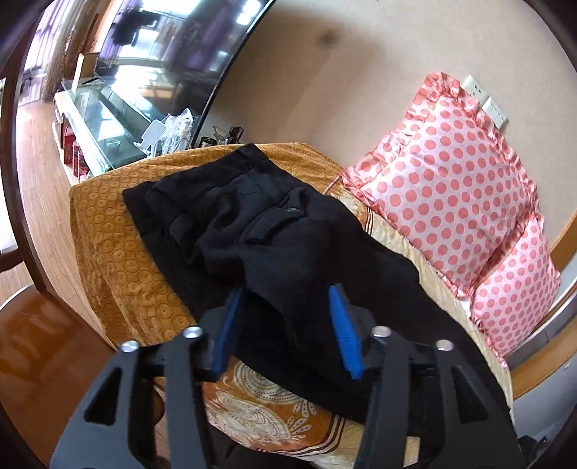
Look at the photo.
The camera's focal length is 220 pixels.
Distance of point 446,191 from the lens? (in mm) Answer: Roughly 422 mm from the viewpoint.
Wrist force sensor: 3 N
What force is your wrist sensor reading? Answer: 3 N
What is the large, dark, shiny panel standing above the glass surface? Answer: It looks like a TV screen.
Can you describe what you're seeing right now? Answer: A black garment lies spread on a bed with a yellowish patterned cover and pink polka-dot pillows, with a glass-topped stand and a large dark screen beyond it and my gripper fingers in the foreground.
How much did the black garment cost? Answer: I can't tell its price from the image.
